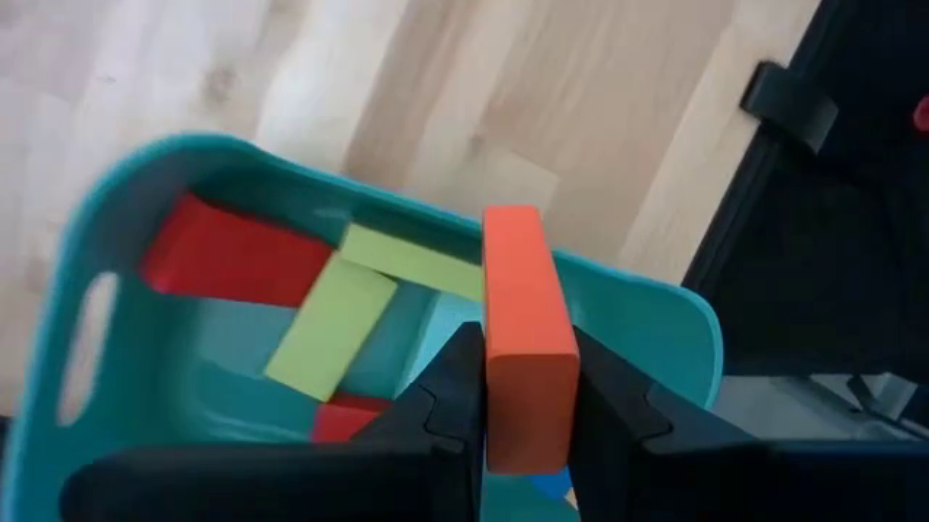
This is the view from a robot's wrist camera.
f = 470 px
[request] In this image, is the red bar at 231,254 narrower than 0.04 m? Write 1 for yes and 0 for no.
[reply] 1
[request] In this image, is the orange bar at 523,341 narrower than 0.03 m? Write 1 for yes and 0 for no.
[reply] 1
[request] Sanity check: how long is the red bar at 231,254 really?
[reply] about 0.061 m
[request] Estimate, in the real 3D scene, the distance from the orange bar at 523,341 to the red bar at 231,254.
[reply] about 0.123 m
